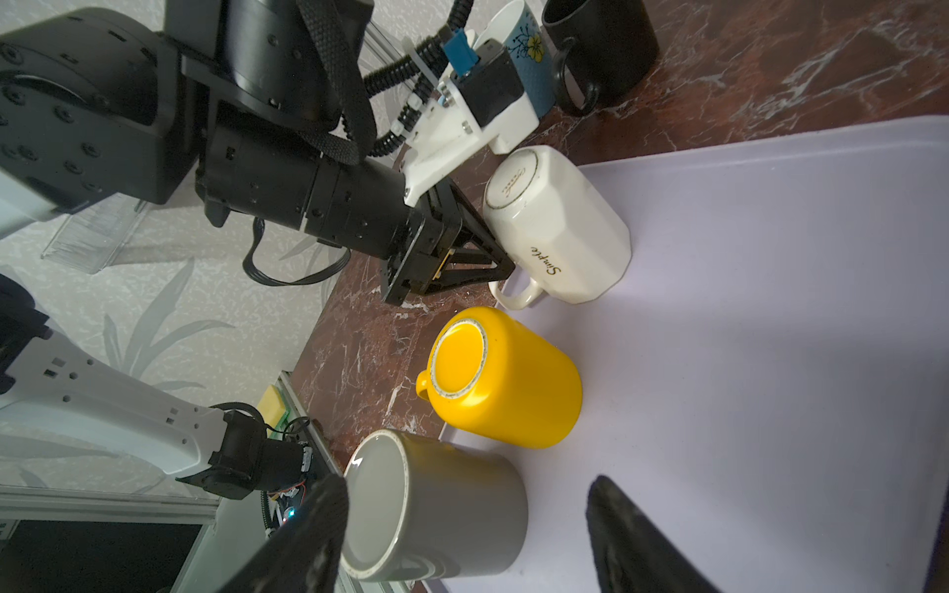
<question>Taking image rows numbered from the bottom, is the row of the black mug located at (x=601, y=33) minus the row of the yellow mug located at (x=498, y=384) positive or negative?</question>
<answer>Positive</answer>
<question>Held up as a printed transparency and seen from its reverse side, which side of the black mug located at (x=601, y=33) would the base-up grey mug located at (x=436, y=497) be on, left or right?</question>
<answer>Right</answer>
<question>Which of the base-up grey mug located at (x=436, y=497) or the black mug located at (x=601, y=33) does not have the other one to its right, from the camera's view?</question>
<answer>The black mug</answer>
<question>With focus locked on the yellow mug located at (x=498, y=384), does the black mug located at (x=601, y=33) sit behind the focus or in front of the focus?</question>
<answer>Behind the focus</answer>
